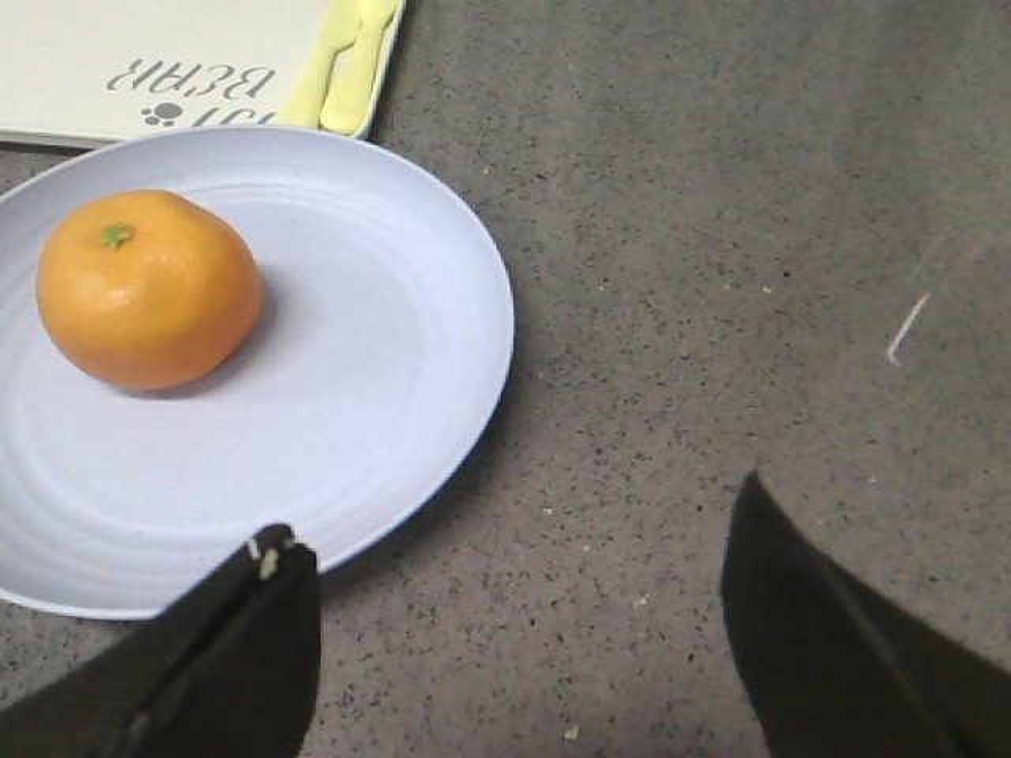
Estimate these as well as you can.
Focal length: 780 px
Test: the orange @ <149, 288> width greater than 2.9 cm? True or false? True.
